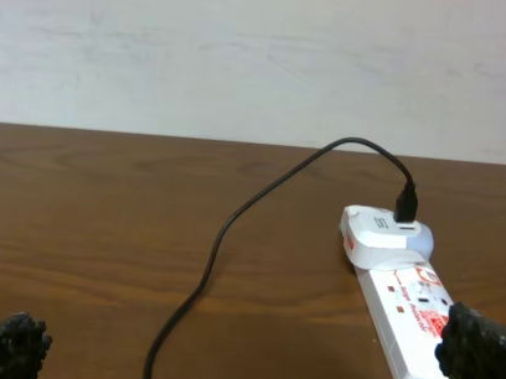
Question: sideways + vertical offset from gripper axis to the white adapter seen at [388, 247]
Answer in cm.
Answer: Shift 12.5 cm right and 9.6 cm down.

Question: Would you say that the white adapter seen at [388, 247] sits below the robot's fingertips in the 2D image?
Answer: No.

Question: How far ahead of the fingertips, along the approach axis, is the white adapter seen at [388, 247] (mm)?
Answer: Still 209 mm.

